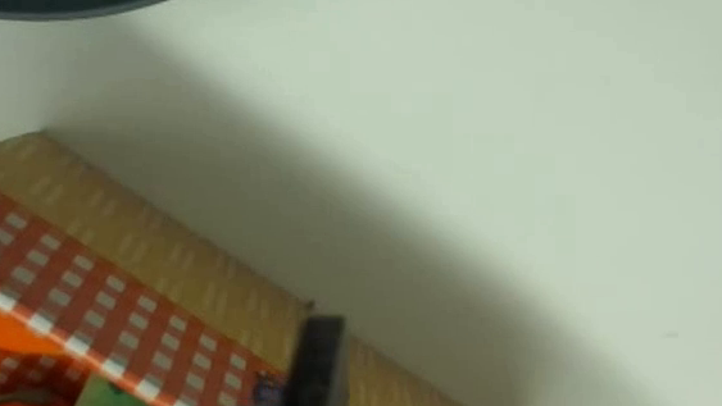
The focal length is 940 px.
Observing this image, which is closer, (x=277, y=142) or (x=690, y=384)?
(x=277, y=142)

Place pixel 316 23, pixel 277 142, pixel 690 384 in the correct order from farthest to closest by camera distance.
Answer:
pixel 690 384
pixel 277 142
pixel 316 23

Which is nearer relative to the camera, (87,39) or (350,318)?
(87,39)

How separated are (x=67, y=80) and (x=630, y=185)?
18.5 cm

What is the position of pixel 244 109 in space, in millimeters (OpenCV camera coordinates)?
(-37, -30, 306)

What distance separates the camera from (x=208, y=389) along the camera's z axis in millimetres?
261

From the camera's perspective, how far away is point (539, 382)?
1.132 feet

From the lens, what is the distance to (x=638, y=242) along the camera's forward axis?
0.31 metres

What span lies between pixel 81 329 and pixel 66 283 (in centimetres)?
1.7

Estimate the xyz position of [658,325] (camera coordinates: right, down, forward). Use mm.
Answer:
(105, 43, 325)

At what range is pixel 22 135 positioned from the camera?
324 millimetres

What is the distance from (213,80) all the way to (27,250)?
0.08m

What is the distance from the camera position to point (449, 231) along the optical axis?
1.041ft

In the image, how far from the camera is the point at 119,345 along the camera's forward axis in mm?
252

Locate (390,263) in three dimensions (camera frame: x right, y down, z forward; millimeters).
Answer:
(10, 21, 327)

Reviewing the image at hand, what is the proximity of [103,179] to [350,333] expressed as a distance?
0.336 feet

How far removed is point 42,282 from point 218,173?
83 millimetres

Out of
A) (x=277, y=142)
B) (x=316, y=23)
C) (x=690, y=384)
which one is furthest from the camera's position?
(x=690, y=384)

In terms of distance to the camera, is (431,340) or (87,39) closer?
(87,39)

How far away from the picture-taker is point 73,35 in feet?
0.99

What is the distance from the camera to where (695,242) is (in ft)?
1.01

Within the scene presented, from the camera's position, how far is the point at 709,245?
0.31 m
